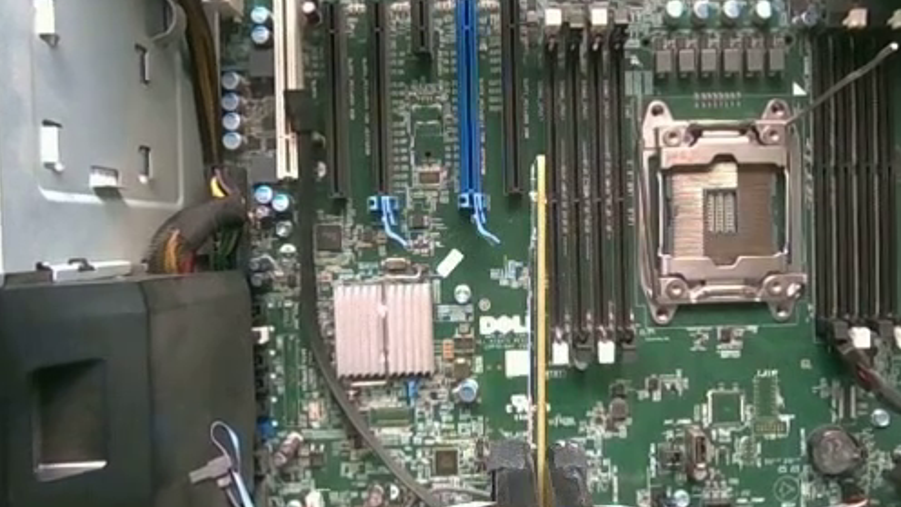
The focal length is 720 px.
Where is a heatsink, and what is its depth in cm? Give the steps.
Location: (386, 331)
Edges: (380, 278), (388, 376)
Size in the image = √((388 - 380)² + (376 - 278)²) = 98 px
Real size ≈ 4.6 cm
Depth = focal length · real size / size in the image = 720 · 4.6 / 98 = 33.8 cm
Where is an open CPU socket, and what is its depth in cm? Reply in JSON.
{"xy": [720, 202], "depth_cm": 33.5}
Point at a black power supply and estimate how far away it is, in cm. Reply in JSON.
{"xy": [73, 424], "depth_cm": 20.7}
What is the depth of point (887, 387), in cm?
29.9
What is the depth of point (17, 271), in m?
0.197
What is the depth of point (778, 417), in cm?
34.0
